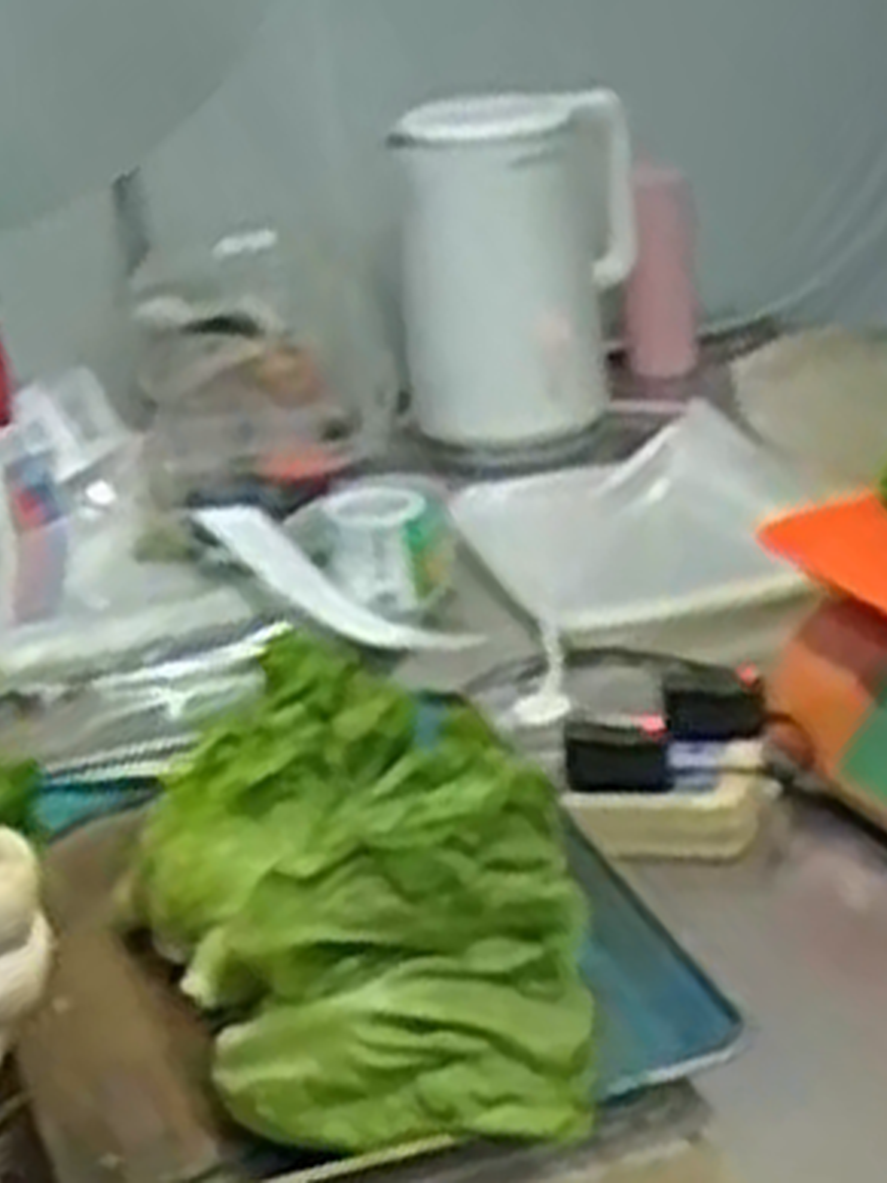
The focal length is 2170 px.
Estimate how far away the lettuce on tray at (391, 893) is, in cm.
76.0
